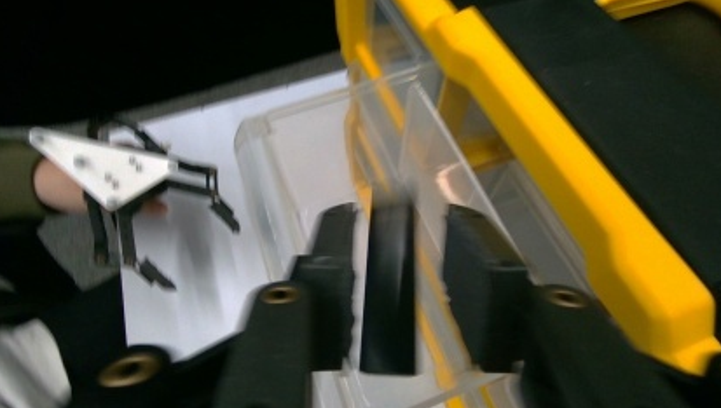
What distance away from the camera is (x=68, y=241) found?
116.9 cm

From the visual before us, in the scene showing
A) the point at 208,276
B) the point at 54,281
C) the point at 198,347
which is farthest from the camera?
the point at 54,281

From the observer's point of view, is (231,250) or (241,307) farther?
(231,250)

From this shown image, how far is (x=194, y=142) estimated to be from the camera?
0.516 metres

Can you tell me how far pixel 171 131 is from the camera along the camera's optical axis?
1.723 feet

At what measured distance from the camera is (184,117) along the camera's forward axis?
0.537 metres

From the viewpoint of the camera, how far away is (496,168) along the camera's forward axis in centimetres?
23.8

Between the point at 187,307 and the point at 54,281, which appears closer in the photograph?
the point at 187,307

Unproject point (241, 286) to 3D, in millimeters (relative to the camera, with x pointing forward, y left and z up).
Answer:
(420, 132, -92)

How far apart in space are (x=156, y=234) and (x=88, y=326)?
5.48 inches

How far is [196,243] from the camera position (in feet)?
1.466

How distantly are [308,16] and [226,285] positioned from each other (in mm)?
713

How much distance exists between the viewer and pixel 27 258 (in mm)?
506

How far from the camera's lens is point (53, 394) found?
39.9cm

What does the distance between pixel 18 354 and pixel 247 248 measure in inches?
11.04

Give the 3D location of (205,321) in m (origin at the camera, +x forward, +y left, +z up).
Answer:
(0.402, 0.165, -0.125)

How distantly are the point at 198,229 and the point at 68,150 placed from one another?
0.192m

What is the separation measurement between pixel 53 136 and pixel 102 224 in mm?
88

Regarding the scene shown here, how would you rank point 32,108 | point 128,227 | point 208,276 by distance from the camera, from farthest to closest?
point 32,108, point 208,276, point 128,227

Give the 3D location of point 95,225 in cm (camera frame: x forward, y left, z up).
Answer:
(32.7, 23.0, -1.9)

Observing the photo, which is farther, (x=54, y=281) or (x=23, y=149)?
(x=54, y=281)

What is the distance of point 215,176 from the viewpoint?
38.5 cm

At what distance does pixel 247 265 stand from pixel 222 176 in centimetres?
13.0
